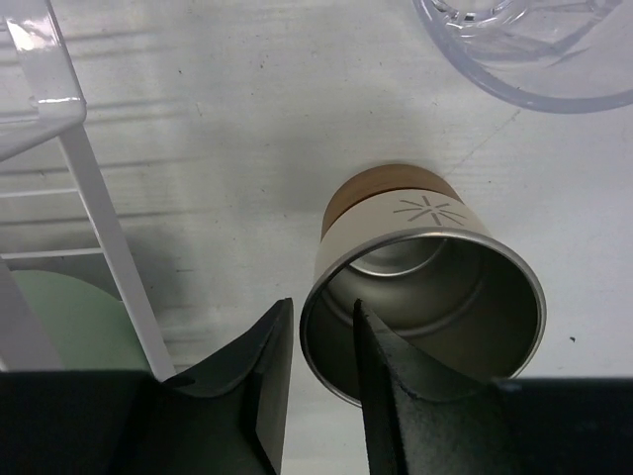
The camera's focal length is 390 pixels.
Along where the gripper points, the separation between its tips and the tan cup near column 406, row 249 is 3.8 centimeters.
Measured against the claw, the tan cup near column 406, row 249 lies right.
